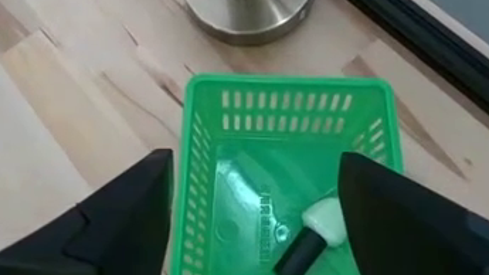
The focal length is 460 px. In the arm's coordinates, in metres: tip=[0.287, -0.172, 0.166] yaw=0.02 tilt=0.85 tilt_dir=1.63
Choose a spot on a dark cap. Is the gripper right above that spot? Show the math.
Dark cap: pixel (305, 236)
Spot straight below the gripper: (245, 266)
Gap right in the image: about 0.034 m
Gap up in the image: about 0.014 m
Image right, in the arm's axes = (cos(yaw), sin(yaw)) = (cos(0.02), sin(0.02)) = (1.000, 0.020)
Image up, in the arm's axes = (-sin(yaw), cos(yaw)) = (-0.020, 1.000)
Move = gap right * image right + gap up * image up = 0.034 * (1.000, 0.020) + 0.014 * (-0.020, 1.000) = (0.034, 0.015) m
Goal = tip + move = (0.287, -0.172) + (0.034, 0.015) = (0.321, -0.157) m
Length of the move = sqrt(0.034^2 + 0.015^2) = 0.037 m
Lined up (within 0.02 m)? 0.037 >= 0.02, so no
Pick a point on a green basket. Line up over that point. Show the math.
Green basket: pixel (214, 111)
Spot straight below the gripper: (245, 266)
Gap right in the image: about -0.016 m
Gap up in the image: about 0.085 m
Image right, in the arm's axes = (cos(yaw), sin(yaw)) = (cos(0.02), sin(0.02)) = (1.000, 0.020)
Image up, in the arm's axes = (-sin(yaw), cos(yaw)) = (-0.020, 1.000)
Move = gap right * image right + gap up * image up = -0.016 * (1.000, 0.020) + 0.085 * (-0.020, 1.000) = (-0.018, 0.085) m
Goal = tip + move = (0.287, -0.172) + (-0.018, 0.085) = (0.269, -0.087) m
Length of the move = sqrt((-0.018)^2 + 0.085^2) = 0.087 m
Lined up before the move (within 0.02 m)? 0.087 >= 0.02, so no
